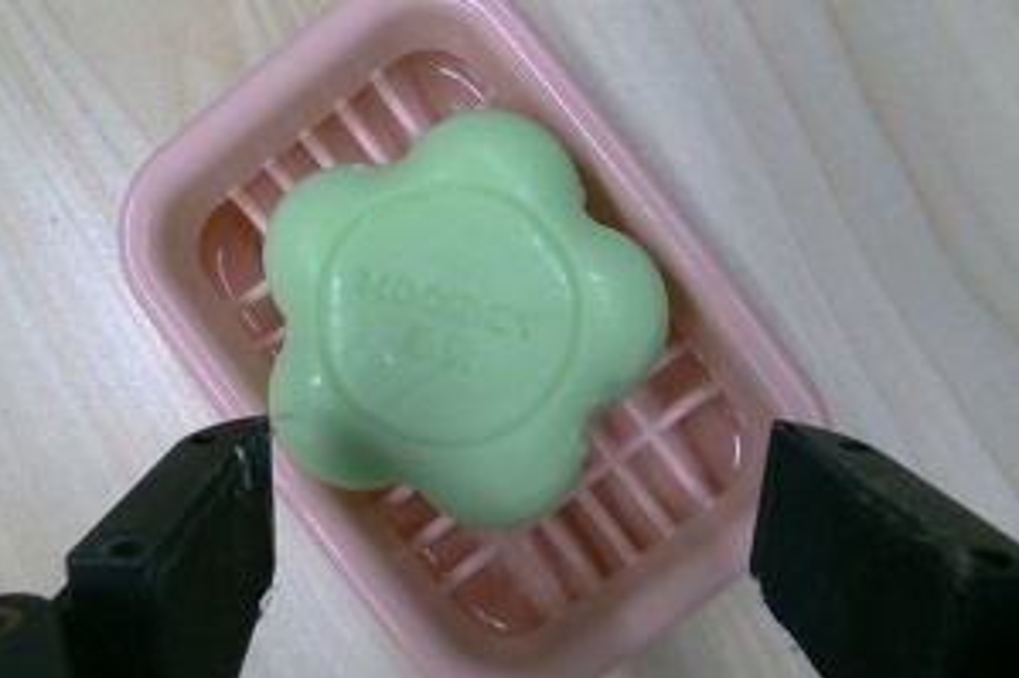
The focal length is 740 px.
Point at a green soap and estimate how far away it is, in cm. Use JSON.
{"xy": [461, 315], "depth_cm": 10.8}
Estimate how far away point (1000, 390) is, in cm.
15.1
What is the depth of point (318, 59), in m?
0.131
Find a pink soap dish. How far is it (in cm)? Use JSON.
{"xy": [233, 189], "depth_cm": 13.8}
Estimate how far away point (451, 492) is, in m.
0.113
